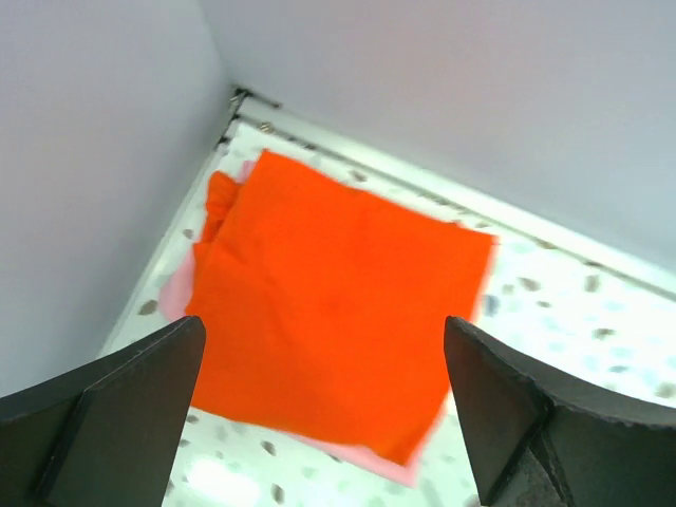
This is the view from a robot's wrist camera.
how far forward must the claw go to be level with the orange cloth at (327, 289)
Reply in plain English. 140 mm in the pointing direction.
